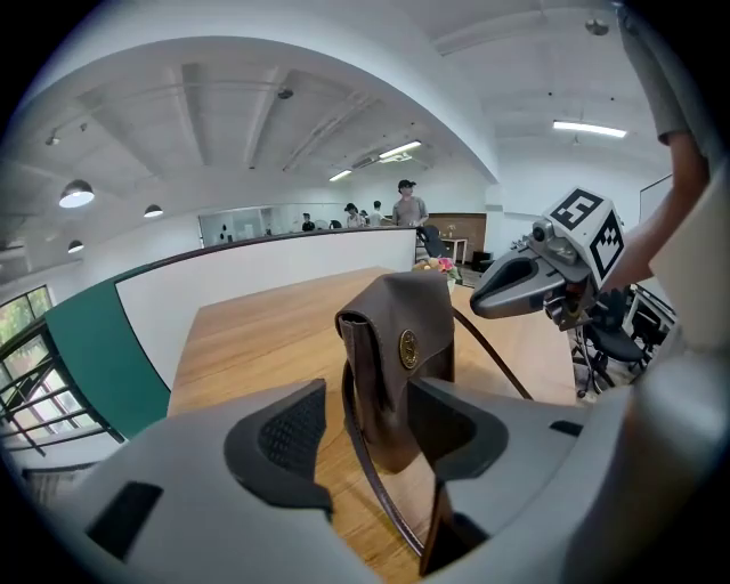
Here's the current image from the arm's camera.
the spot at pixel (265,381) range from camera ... 27.5 centimetres
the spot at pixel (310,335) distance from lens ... 41.6 centimetres
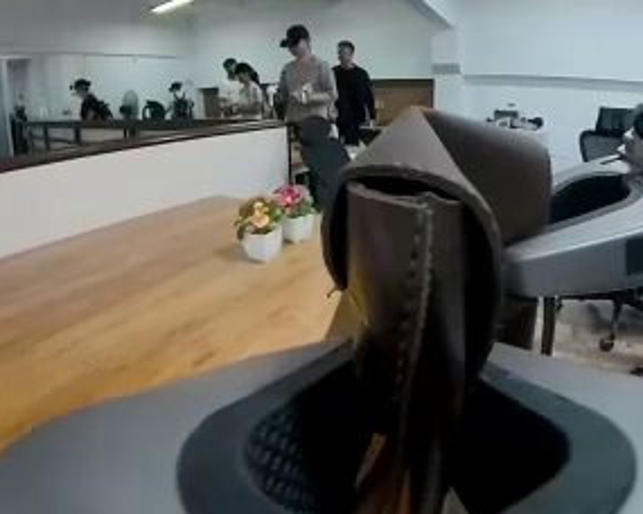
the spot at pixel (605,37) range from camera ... 261.8 centimetres
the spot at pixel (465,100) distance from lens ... 397.4 centimetres
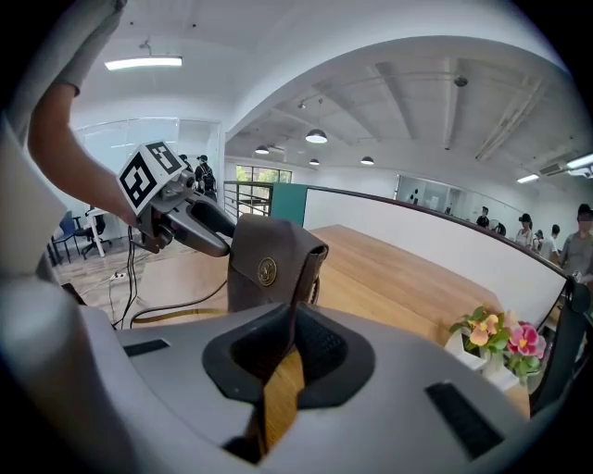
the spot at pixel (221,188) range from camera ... 315.7 centimetres
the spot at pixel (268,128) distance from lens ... 466.2 centimetres
